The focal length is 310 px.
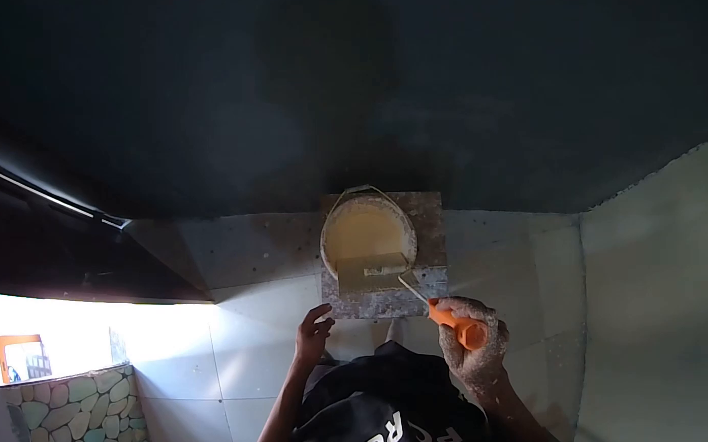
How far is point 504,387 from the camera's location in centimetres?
32.4

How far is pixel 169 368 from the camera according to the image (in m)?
1.35

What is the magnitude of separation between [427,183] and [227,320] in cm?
113.5

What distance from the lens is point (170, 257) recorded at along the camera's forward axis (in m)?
1.51

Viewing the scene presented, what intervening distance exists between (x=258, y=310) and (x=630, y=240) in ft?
8.40

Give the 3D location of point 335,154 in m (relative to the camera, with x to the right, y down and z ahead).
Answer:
(-0.061, -0.229, 1.054)

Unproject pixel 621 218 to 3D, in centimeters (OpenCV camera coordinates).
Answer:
(203.0, -7.4, 170.6)

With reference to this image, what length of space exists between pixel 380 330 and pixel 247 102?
3.733ft

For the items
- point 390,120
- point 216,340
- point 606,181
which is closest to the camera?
point 390,120

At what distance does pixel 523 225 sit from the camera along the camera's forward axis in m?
1.63

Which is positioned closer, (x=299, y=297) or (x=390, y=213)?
(x=390, y=213)

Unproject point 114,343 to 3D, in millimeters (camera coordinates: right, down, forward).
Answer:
(-1418, 709, 1338)

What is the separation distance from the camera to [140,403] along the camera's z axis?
4.057 feet

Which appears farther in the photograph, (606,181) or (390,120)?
(606,181)

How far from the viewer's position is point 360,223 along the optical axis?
3.182 ft

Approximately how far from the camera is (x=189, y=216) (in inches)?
60.58

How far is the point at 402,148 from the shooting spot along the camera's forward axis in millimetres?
962

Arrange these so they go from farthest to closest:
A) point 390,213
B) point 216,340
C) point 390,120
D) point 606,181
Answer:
point 216,340, point 606,181, point 390,213, point 390,120

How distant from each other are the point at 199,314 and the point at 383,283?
3.654 feet

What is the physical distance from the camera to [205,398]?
1.31 m

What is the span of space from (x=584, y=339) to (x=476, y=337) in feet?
5.86

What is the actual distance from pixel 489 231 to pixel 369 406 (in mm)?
1432
